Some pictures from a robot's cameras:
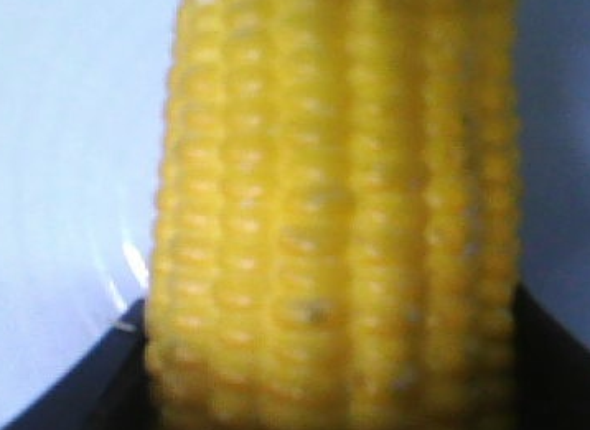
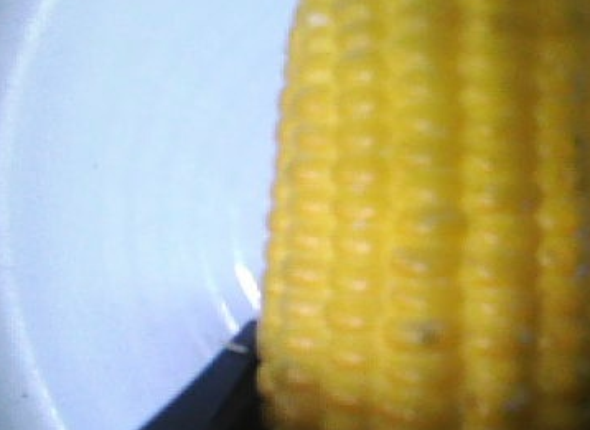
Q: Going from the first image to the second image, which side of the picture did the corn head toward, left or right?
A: Right
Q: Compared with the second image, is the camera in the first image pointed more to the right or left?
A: Right
